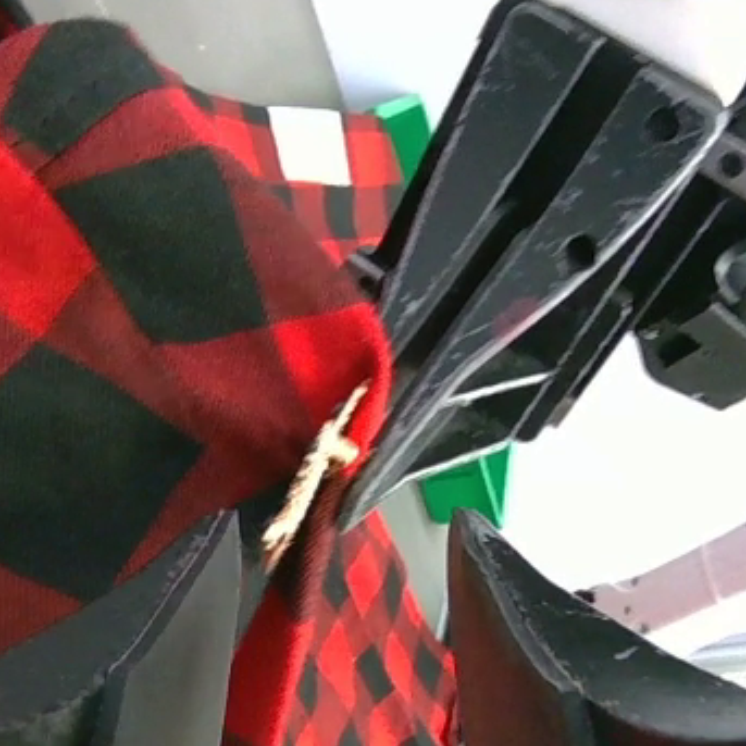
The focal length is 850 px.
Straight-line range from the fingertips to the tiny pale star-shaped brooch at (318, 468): 2.2 cm.
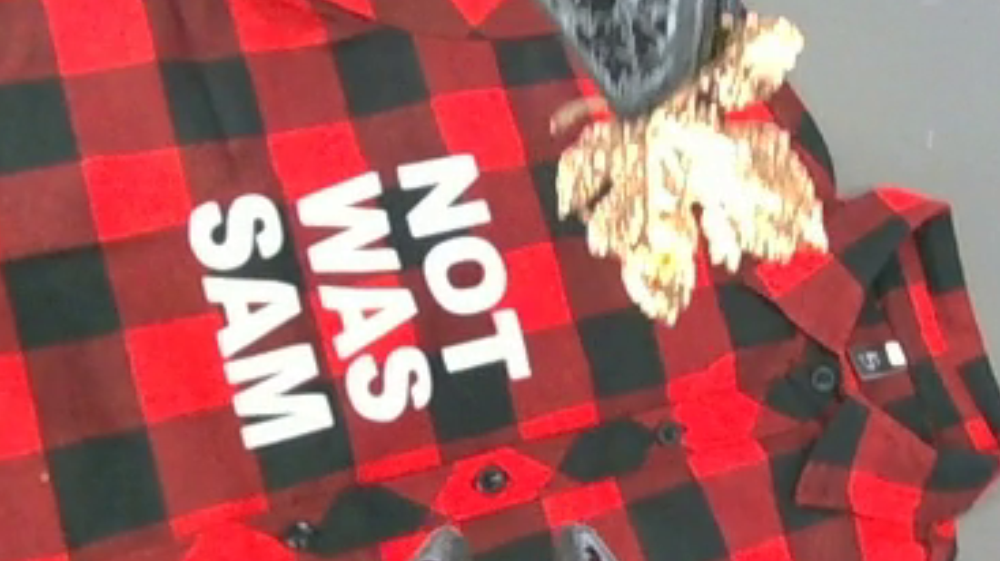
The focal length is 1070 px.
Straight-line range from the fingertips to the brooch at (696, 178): 5.6 cm.
